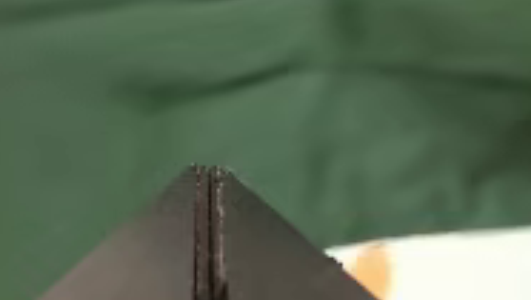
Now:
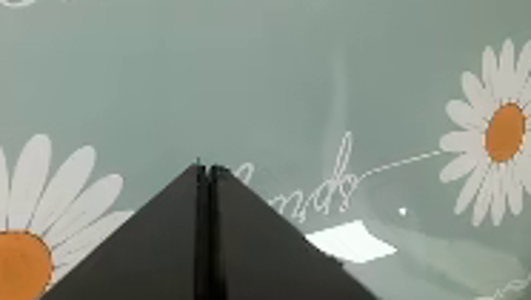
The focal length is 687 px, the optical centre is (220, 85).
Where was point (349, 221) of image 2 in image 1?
out of view
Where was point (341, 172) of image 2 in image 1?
out of view
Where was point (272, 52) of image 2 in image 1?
out of view
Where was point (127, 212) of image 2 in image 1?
out of view
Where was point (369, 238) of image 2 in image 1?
out of view
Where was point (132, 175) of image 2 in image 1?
out of view
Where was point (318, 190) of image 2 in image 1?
out of view
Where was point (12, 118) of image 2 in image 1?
out of view
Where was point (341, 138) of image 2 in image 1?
out of view
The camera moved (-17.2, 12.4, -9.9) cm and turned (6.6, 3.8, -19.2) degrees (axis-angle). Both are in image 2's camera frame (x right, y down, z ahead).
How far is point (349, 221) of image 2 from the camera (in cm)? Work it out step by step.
Same point in image 1: out of view, so can't triangulate
Estimated depth ≈ 37.4 cm
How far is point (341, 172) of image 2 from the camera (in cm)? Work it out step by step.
Same point in image 1: out of view, so can't triangulate
Estimated depth ≈ 36.4 cm
